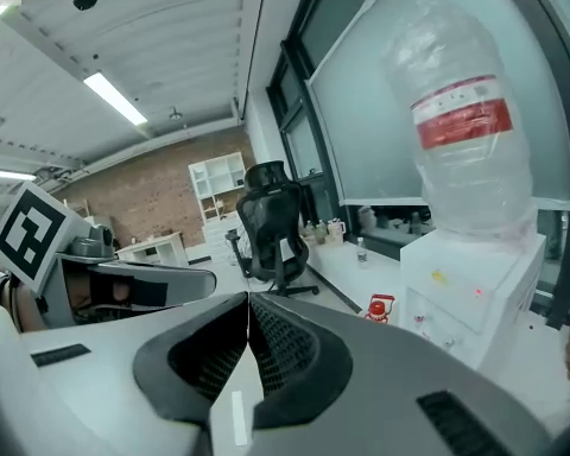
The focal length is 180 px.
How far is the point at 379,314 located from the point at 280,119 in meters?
2.537

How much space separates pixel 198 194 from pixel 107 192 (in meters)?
1.983

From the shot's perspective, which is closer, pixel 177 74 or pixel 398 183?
pixel 398 183

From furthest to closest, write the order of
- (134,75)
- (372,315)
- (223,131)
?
(223,131), (134,75), (372,315)

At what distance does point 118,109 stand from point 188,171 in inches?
69.88

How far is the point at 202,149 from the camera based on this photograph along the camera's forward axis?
298.5 centimetres

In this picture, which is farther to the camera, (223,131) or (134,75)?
(223,131)

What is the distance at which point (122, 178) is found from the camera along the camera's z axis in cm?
255.1

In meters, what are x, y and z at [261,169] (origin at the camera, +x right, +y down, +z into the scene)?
(-0.144, -0.379, 1.114)

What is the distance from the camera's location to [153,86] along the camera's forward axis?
1512 millimetres

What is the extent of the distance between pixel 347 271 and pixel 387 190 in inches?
25.87

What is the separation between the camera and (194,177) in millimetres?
2914

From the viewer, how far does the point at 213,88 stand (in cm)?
210.3

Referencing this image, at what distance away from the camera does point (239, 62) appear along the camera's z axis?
173.0 cm

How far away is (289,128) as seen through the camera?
7.385 ft

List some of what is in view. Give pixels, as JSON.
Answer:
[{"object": "dispenser", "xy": [469, 289]}]

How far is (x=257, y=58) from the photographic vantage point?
1.532 m

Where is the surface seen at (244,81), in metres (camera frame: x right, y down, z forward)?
(-0.514, -2.077, 2.020)
